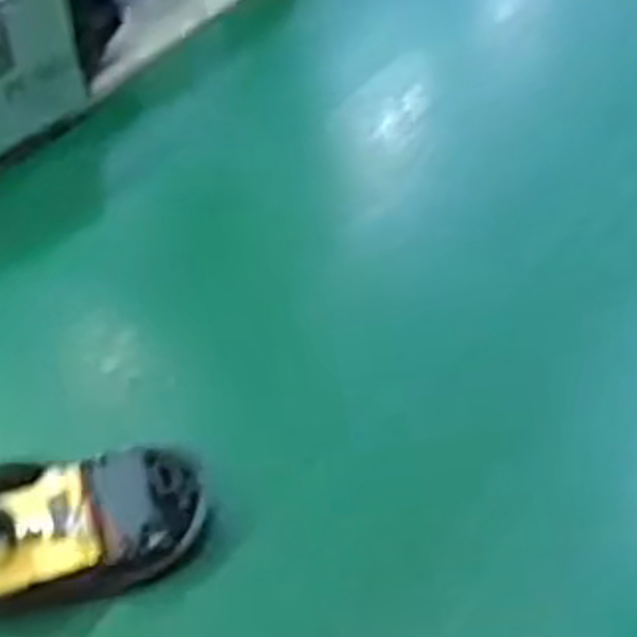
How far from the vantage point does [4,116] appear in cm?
59.1

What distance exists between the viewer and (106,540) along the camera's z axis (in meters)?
0.391

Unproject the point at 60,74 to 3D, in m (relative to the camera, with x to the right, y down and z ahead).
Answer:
(-0.132, -0.124, 0.610)

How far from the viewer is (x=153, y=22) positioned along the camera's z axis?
0.708 metres

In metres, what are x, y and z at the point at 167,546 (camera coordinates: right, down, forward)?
(-0.051, 0.076, 0.390)

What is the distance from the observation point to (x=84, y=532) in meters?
0.396

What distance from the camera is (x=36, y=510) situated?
40.4 cm

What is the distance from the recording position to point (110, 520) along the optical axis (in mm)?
394

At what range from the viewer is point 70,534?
39.5 centimetres

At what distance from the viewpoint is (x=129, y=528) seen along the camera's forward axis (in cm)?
39.1

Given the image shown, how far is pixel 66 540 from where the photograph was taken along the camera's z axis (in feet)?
1.291
